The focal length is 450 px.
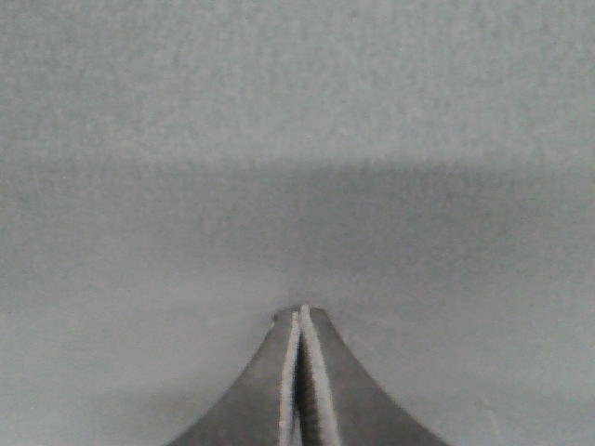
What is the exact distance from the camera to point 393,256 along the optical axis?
11.0 centimetres

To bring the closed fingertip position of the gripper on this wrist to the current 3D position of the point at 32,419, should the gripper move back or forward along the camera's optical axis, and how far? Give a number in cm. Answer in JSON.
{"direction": "forward", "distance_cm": 3.3}

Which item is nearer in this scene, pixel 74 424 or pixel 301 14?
pixel 301 14

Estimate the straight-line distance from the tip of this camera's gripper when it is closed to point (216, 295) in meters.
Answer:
0.025

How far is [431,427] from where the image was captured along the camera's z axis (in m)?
0.138

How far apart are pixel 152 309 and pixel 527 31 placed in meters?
0.108

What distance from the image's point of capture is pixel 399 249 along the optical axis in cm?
10.9

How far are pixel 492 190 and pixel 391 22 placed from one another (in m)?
0.042

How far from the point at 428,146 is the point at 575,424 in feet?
0.340

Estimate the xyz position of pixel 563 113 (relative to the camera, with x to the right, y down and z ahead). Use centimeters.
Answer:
(5.3, -2.0, 9.2)

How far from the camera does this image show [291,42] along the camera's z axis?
8.8 centimetres

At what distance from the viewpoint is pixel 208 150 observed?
0.099m

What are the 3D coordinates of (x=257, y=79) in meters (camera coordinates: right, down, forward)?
(-0.009, -0.027, 0.092)

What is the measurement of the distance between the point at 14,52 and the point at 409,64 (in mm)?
79

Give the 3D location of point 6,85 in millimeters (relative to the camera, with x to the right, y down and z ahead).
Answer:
(-61, -27, 95)

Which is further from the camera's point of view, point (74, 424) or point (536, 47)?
point (74, 424)

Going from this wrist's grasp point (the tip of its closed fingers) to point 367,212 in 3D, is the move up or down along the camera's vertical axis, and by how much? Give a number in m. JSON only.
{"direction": "up", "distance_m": 0.032}

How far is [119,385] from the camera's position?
0.453 ft

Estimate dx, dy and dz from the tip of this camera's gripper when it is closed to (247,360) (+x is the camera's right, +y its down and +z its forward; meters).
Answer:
(-0.016, 0.010, 0.012)

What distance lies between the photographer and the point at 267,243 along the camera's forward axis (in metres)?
0.111

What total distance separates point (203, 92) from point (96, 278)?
0.058m

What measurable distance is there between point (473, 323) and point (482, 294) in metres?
0.010

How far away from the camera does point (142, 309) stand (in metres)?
0.123

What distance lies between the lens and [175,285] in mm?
118
